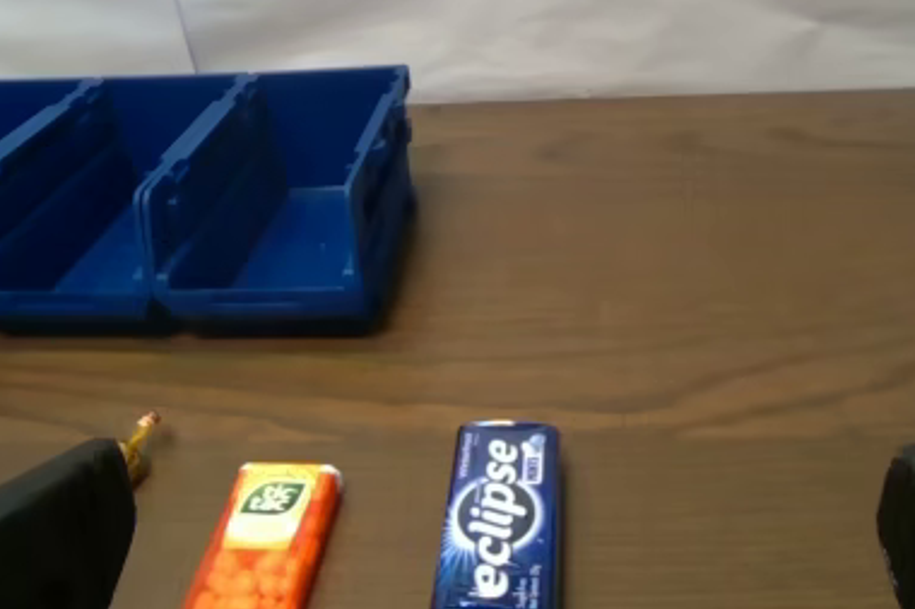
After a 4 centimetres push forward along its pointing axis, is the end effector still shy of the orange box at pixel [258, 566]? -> yes
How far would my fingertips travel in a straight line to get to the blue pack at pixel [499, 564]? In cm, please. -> Estimated at 16.9 centimetres.
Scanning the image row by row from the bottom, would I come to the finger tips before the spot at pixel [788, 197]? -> Yes.
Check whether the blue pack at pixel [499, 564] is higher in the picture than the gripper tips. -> No.
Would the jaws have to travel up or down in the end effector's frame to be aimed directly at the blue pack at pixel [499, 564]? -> It's down.
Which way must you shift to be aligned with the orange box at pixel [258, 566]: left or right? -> Should be left.
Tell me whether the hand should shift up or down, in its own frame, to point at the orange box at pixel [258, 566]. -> You'd move down.
